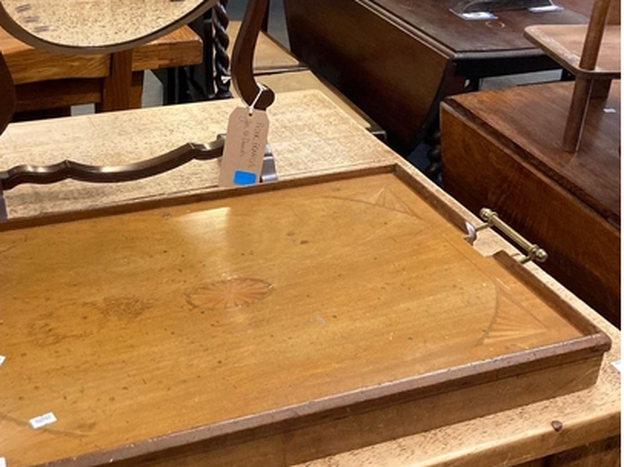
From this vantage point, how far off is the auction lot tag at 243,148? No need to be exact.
~2.0 metres
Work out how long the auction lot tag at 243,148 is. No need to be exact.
~0.1 metres
